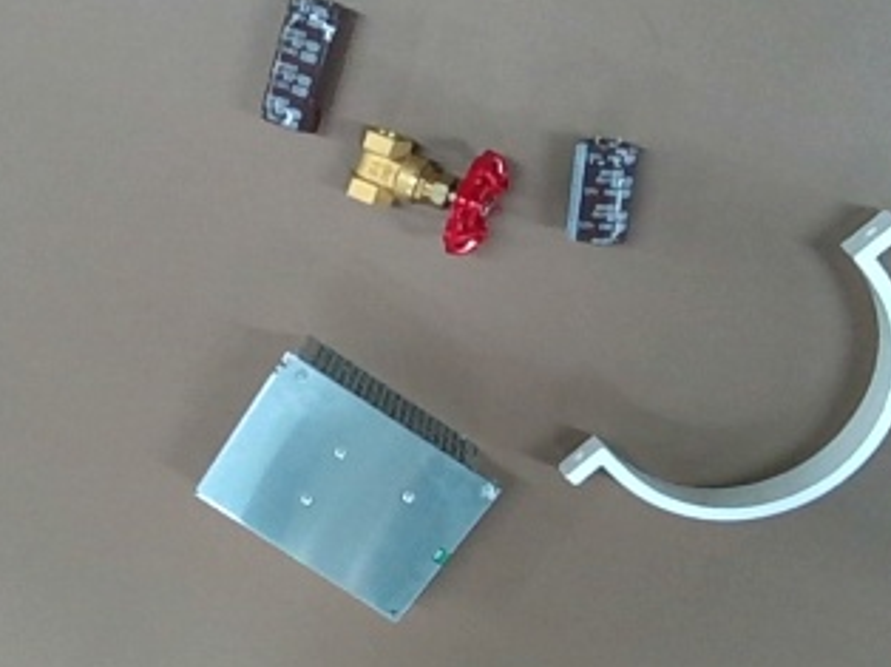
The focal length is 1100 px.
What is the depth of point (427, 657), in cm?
64.1
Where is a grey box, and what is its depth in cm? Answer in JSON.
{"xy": [339, 472], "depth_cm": 57.2}
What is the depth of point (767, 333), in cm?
55.2
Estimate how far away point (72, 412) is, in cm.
63.0
